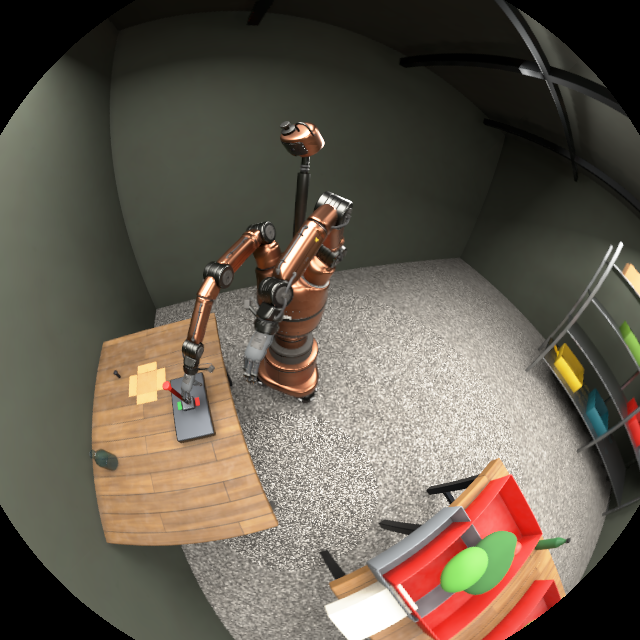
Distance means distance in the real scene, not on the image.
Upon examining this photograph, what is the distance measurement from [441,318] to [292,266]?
283.4cm

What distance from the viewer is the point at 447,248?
3995mm

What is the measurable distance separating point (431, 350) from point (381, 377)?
786mm

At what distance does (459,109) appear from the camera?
68.21 inches

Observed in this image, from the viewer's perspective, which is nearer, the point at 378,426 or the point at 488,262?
the point at 378,426

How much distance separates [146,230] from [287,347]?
185.4 cm

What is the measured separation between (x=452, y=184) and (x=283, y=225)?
9.652 ft

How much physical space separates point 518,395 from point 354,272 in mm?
2933

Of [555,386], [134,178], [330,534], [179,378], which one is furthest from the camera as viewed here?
[555,386]

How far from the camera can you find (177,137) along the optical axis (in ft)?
3.83

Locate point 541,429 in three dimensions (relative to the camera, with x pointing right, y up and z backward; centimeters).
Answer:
(281.4, -139.1, -155.9)

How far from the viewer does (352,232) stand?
2792 millimetres

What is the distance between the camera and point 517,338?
8.876 feet

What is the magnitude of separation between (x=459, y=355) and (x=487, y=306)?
1707 millimetres

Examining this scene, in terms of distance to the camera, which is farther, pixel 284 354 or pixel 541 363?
pixel 541 363

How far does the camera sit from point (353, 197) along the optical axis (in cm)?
240.5

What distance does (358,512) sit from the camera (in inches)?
45.28

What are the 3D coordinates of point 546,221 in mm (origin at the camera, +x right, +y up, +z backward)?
(4206, 1829, -2279)

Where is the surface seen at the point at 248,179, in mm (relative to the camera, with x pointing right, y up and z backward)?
(-691, 1358, -1779)

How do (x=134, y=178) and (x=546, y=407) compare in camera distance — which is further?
(x=546, y=407)

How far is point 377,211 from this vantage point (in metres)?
2.69

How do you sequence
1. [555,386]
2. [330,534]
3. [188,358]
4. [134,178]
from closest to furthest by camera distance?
[188,358] → [330,534] → [134,178] → [555,386]

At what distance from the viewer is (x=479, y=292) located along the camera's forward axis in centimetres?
348.0
